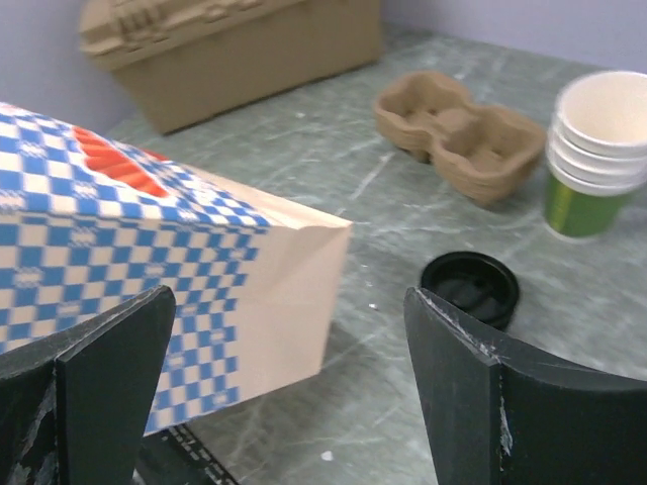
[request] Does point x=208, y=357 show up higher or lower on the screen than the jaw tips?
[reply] Lower.
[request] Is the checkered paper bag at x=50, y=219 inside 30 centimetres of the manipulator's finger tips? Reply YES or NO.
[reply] YES.
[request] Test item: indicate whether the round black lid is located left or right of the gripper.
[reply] Right.
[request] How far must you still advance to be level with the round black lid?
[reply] Around 17.2 centimetres.
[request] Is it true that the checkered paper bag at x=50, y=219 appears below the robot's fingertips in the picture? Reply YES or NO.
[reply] NO.
